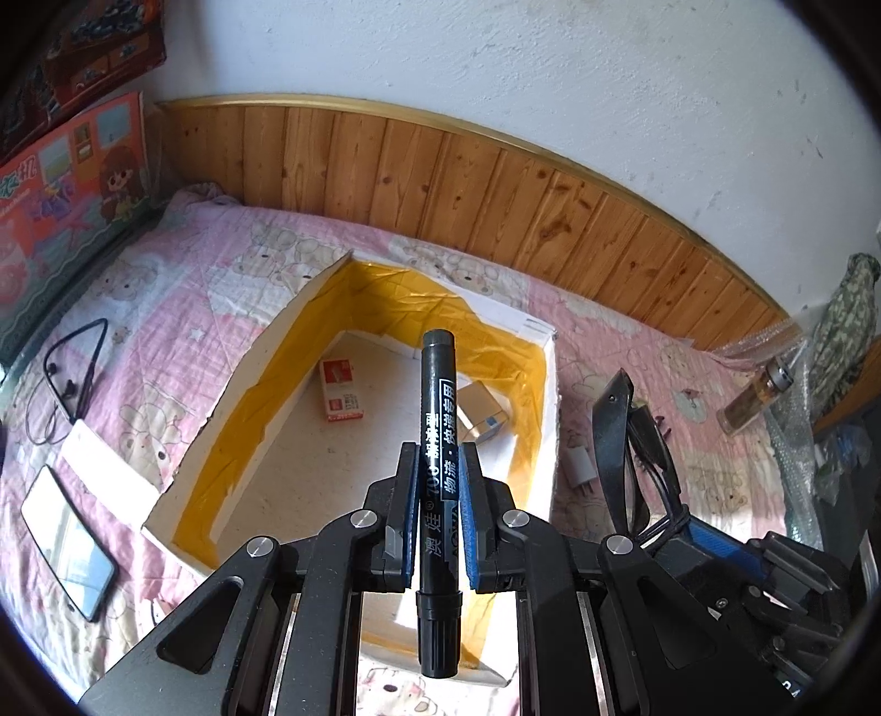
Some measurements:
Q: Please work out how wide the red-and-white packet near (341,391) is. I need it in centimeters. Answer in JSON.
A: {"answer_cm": 3.4}
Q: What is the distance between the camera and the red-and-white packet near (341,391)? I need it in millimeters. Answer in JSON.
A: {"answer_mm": 319}
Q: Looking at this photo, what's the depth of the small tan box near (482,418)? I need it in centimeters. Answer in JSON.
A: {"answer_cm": 30.7}
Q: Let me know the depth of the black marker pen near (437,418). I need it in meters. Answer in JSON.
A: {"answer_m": 0.121}
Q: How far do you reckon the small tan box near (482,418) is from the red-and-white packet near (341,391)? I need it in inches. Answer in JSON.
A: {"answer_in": 5.3}
